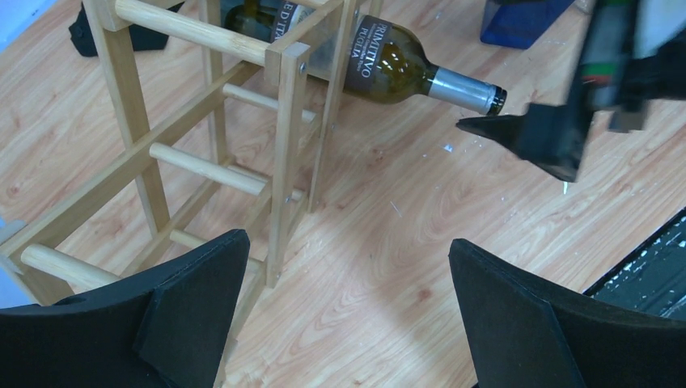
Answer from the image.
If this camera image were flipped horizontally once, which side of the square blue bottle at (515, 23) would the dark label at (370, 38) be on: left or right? Right
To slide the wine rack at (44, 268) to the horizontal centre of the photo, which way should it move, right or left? Right
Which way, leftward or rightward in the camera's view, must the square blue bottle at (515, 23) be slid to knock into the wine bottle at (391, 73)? Leftward
